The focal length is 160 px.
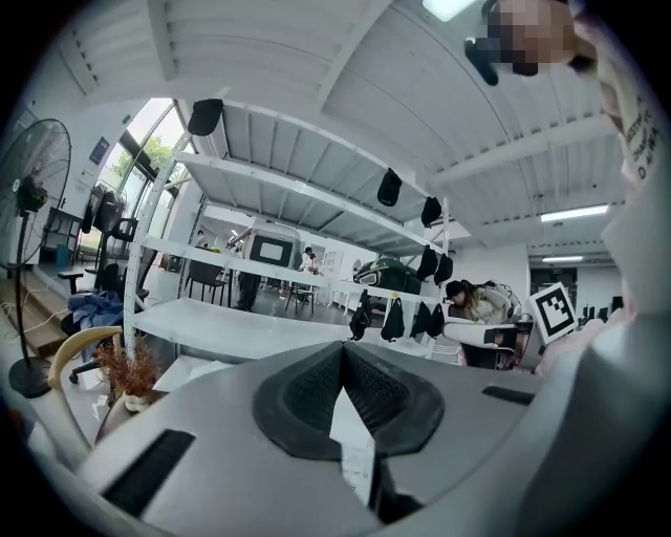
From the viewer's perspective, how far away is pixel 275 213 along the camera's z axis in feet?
3.763

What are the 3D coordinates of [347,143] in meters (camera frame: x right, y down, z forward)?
(0.056, -0.757, 0.829)

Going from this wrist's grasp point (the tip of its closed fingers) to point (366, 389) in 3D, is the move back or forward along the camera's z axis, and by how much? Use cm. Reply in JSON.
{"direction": "back", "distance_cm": 3.5}

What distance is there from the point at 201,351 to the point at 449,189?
135.82 inches

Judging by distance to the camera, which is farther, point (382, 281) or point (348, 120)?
point (348, 120)

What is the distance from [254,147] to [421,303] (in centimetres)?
167.0

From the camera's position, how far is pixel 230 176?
66.8 centimetres

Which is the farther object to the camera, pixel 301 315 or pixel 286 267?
pixel 301 315

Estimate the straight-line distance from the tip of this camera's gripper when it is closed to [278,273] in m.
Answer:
0.613

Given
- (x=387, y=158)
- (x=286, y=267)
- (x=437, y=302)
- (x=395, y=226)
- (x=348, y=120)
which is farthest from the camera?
(x=387, y=158)

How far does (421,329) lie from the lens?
96.8 cm

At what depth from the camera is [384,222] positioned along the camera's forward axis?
0.918 m

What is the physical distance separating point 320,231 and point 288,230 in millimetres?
471

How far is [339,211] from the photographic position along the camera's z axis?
0.922 m

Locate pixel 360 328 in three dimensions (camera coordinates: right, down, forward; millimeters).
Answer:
(111, 322, 774)

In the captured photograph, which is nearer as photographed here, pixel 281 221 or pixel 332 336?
pixel 332 336

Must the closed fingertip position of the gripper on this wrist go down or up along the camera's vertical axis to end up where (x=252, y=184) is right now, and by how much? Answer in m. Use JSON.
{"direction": "up", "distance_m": 0.496}

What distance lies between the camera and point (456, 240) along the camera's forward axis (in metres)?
3.661

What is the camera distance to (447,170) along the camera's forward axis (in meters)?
1.817

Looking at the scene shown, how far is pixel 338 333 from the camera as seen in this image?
1169 mm

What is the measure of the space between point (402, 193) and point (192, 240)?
1.700m

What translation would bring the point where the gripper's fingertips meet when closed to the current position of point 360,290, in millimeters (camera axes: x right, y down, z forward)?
(108, 74, 720)

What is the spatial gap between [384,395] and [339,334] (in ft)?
3.848

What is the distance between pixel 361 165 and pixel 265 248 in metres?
0.842

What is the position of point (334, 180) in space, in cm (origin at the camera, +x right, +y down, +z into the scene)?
(-2.9, -72.7, 125.2)

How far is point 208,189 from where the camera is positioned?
2.642 feet

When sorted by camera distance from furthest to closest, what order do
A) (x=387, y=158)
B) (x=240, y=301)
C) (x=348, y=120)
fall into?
(x=240, y=301) → (x=387, y=158) → (x=348, y=120)
